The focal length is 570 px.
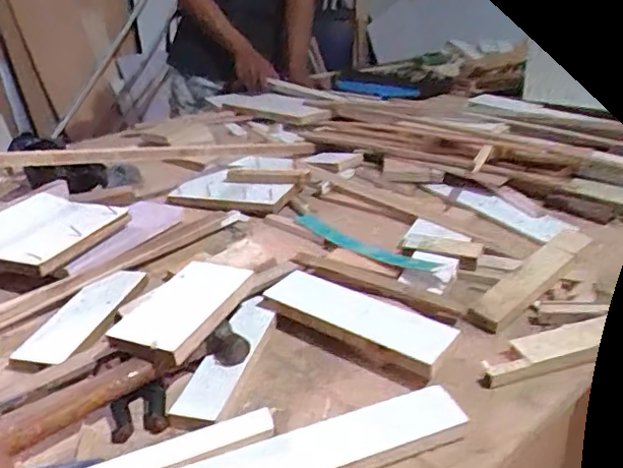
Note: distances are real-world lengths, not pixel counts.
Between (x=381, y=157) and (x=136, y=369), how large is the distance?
0.64 m

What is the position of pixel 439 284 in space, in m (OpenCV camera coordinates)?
(0.147, 0.058, 0.658)

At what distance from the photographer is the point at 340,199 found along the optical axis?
36.94 inches

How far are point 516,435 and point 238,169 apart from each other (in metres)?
0.65

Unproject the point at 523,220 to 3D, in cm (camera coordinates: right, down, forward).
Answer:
(31.5, -2.0, 84.8)

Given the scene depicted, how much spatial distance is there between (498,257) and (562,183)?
27.8cm

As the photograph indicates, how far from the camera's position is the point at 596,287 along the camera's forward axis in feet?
2.17

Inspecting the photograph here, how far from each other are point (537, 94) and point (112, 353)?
101.9cm

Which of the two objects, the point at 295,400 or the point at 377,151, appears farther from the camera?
the point at 377,151

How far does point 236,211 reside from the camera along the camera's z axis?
0.89 metres

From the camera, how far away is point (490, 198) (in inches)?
35.22

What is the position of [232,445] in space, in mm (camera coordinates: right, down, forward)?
(-64, 171, 463)

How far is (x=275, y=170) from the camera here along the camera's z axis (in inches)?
38.60

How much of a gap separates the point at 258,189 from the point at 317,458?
503 mm

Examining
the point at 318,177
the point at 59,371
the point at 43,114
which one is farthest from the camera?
the point at 43,114

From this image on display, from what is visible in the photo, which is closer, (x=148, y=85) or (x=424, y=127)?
(x=424, y=127)

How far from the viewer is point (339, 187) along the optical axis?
94.7 cm

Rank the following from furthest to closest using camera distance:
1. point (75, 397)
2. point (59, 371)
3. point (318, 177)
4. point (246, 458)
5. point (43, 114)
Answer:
point (43, 114) > point (318, 177) > point (59, 371) > point (75, 397) > point (246, 458)

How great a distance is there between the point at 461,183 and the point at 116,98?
2222 mm

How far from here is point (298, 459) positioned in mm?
472

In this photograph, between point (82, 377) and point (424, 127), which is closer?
point (82, 377)

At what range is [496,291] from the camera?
646mm

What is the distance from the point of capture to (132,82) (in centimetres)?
264.7
